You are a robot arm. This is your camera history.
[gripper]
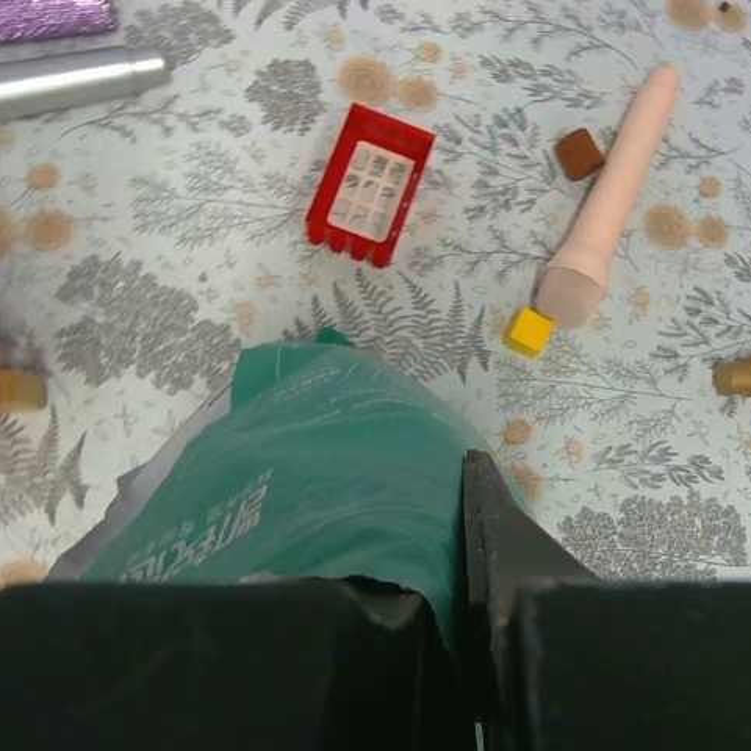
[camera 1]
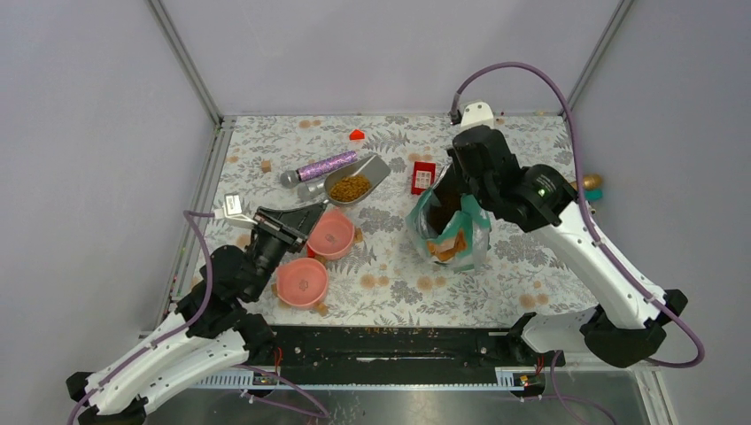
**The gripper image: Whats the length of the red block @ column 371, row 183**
around 10.4 cm

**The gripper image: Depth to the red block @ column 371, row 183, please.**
Close to 50.3 cm.

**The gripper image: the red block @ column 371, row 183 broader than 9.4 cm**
No.

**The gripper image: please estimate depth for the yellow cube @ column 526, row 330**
It's about 48.4 cm away.

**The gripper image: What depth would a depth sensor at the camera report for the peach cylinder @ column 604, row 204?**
The camera is 50.2 cm from the peach cylinder @ column 604, row 204.

